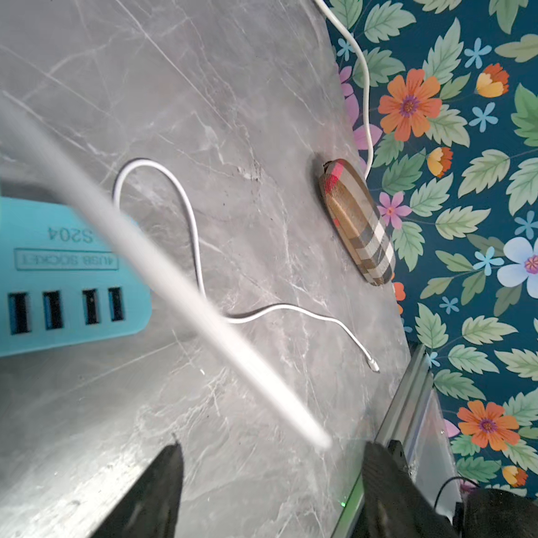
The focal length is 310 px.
how long is the thing, the plaid case near (348, 203)
Answer in a sentence.
That's around 15.6 cm.
Kindly provide the distance between the plaid case near (348, 203) and the teal power strip near (49, 293). Tell me briefly.
27.6 cm
Do you know how wide the plaid case near (348, 203) is? Tell me briefly.
5.1 cm wide.
Give me the depth of the teal power strip near (49, 293). Answer in a sentence.
I'd estimate 11.0 cm.
